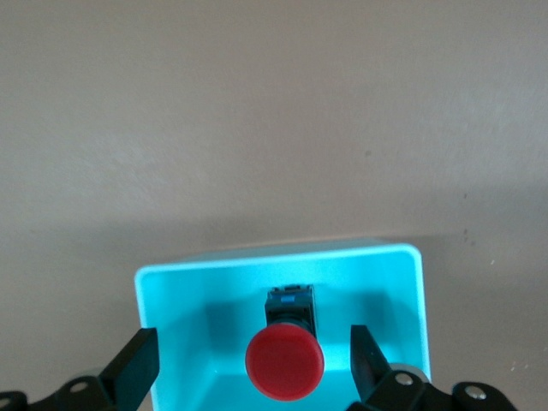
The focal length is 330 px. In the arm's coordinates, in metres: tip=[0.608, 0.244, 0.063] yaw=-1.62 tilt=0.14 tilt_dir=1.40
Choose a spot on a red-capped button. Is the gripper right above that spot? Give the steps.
Red-capped button: pixel (286, 359)
Spot straight below the gripper: (255, 334)
Error right in the picture ≈ 0.015 m
Error up in the picture ≈ -0.009 m
Picture right, in the arm's axes = (cos(yaw), sin(yaw)) = (cos(-1.62), sin(-1.62)) = (-0.049, -0.999)
Picture up, in the arm's axes = (-sin(yaw), cos(yaw)) = (0.999, -0.049)
Move = error right × picture right + error up × picture up = 0.015 × (-0.049, -0.999) + (-0.009) × (0.999, -0.049) = (-0.010, -0.015) m
Goal = tip + move = (0.608, 0.244) + (-0.010, -0.015) = (0.598, 0.229) m
Length of the move = √((-0.010)² + (-0.015)²) = 0.018 m
Lined up (within 0.02 m)? 0.018 < 0.02, so yes
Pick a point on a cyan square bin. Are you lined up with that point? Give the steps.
Cyan square bin: pixel (411, 282)
Spot straight below the gripper: (255, 334)
Error right in the picture ≈ 0.077 m
Error up in the picture ≈ 0.024 m
Picture right, in the arm's axes = (cos(yaw), sin(yaw)) = (cos(-1.62), sin(-1.62)) = (-0.049, -0.999)
Picture up, in the arm's axes = (-sin(yaw), cos(yaw)) = (0.999, -0.049)
Move = error right × picture right + error up × picture up = 0.077 × (-0.049, -0.999) + 0.024 × (0.999, -0.049) = (0.020, -0.078) m
Goal = tip + move = (0.608, 0.244) + (0.020, -0.078) = (0.628, 0.166) m
Length of the move = √(0.020² + (-0.078)²) = 0.081 m
Lined up (within 0.02 m)? 0.081 ≥ 0.02, so no
